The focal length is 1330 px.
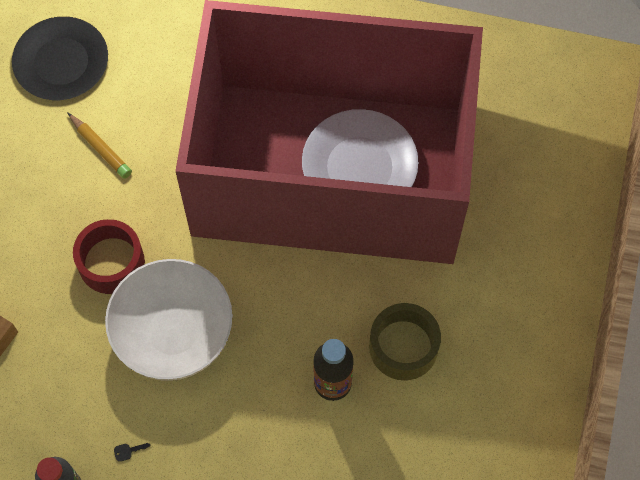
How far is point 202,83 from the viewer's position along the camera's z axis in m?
1.79

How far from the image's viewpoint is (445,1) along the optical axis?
120.42 inches

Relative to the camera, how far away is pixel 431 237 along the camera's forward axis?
5.971 ft

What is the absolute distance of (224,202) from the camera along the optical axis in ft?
5.87

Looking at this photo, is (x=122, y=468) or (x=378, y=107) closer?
(x=122, y=468)

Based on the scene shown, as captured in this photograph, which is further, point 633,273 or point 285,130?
point 285,130

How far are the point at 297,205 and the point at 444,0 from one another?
4.658 feet

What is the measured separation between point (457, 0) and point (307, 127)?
119.2 cm

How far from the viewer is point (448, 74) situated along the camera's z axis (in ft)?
6.23

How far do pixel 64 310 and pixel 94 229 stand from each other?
12.2 cm

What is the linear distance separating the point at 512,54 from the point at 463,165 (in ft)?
1.25

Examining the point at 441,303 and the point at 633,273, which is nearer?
the point at 633,273

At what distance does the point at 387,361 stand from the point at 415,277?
15.4 cm

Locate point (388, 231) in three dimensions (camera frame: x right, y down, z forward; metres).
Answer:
(0.094, -0.012, 1.818)

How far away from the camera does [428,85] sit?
6.349ft

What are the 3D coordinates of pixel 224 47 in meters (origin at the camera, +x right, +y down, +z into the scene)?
(-0.137, -0.276, 1.902)

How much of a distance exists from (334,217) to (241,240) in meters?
0.18

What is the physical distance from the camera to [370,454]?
179.7 cm

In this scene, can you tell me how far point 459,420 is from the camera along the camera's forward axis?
1.81m

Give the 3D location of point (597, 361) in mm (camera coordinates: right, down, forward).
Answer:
(376, 165, 1800)

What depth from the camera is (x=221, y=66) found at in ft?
6.41
